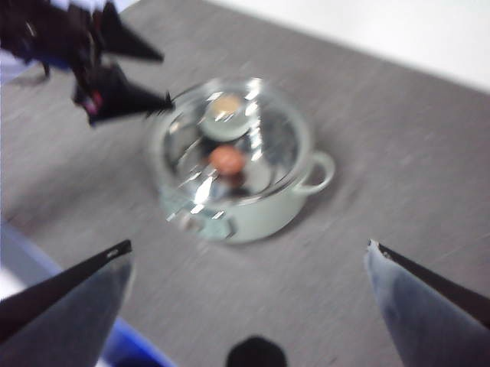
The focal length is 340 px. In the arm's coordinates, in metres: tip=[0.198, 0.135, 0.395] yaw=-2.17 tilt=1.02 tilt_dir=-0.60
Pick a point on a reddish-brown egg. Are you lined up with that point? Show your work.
Reddish-brown egg: at (227, 158)
Going straight down, the gripper lands: below the image
Offset right in the image ~ -0.032 m
Offset up in the image ~ 0.288 m
Image right, in the arm's axes = (cos(yaw), sin(yaw)) = (cos(-2.17), sin(-2.17)) = (-0.564, -0.826)
Image up, in the arm's axes = (-sin(yaw), cos(yaw)) = (0.826, -0.564)
Move = offset right * image right + offset up * image up = -0.032 * (-0.564, -0.826) + 0.288 * (0.826, -0.564) = (0.256, -0.136) m
New position = tip + move = (0.198, 0.135) + (0.256, -0.136) = (0.454, -0.001) m
Length of the move = sqrt(0.256**2 + (-0.136)**2) = 0.290 m
Lined up (within 0.02 m)? 0.290 >= 0.02, so no
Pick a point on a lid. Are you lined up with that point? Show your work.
Lid: at (220, 135)
Going straight down, the gripper lands: below the image
Offset right in the image ~ -0.039 m
Offset up in the image ~ 0.269 m
Image right, in the arm's axes = (cos(yaw), sin(yaw)) = (cos(-2.17), sin(-2.17)) = (-0.564, -0.826)
Image up, in the arm's axes = (-sin(yaw), cos(yaw)) = (0.826, -0.564)
Move = offset right * image right + offset up * image up = -0.039 * (-0.564, -0.826) + 0.269 * (0.826, -0.564) = (0.244, -0.120) m
New position = tip + move = (0.198, 0.135) + (0.244, -0.120) = (0.442, 0.015) m
Length of the move = sqrt(0.244**2 + (-0.120)**2) = 0.272 m
Lined up (within 0.02 m)? 0.272 >= 0.02, so no
